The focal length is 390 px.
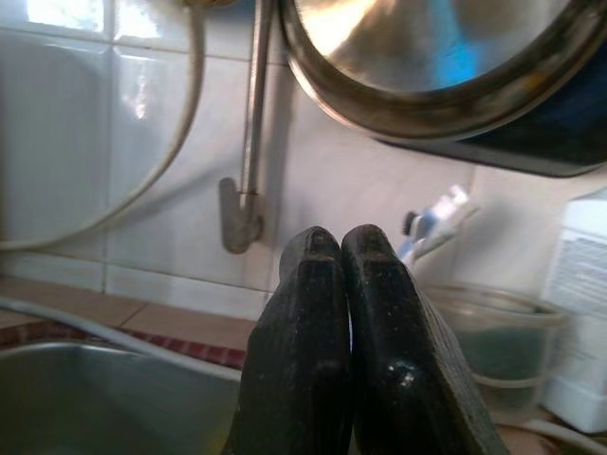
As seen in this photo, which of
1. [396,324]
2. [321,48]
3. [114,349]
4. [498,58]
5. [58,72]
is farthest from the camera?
[58,72]

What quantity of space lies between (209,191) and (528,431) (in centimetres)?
36.1

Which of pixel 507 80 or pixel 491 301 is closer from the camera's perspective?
pixel 507 80

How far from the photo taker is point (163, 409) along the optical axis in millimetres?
354

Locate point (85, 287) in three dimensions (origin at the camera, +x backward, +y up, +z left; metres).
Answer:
(-0.441, -0.076, 0.252)

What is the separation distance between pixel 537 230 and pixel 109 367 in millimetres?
437

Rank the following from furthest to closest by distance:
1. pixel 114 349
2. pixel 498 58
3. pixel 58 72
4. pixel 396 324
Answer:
1. pixel 58 72
2. pixel 114 349
3. pixel 498 58
4. pixel 396 324

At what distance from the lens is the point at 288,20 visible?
333mm

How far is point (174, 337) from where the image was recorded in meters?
0.37

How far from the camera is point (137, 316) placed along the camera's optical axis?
0.40 m

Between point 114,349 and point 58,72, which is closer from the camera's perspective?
point 114,349

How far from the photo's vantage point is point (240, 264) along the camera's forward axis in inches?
16.54

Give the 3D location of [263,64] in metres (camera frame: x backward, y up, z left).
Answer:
(-0.348, 0.145, 0.036)

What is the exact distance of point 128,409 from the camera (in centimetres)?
35.7

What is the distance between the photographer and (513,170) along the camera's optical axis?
37.3 cm

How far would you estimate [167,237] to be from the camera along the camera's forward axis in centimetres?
42.0

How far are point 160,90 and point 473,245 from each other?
14.16 inches

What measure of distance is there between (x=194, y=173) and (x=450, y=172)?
263mm

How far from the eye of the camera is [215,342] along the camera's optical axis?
0.38 m

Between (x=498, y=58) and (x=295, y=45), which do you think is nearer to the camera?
(x=498, y=58)

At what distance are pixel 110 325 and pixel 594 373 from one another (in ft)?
1.42

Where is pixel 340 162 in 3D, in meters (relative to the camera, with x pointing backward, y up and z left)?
(-0.388, 0.061, -0.039)

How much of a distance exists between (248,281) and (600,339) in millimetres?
323
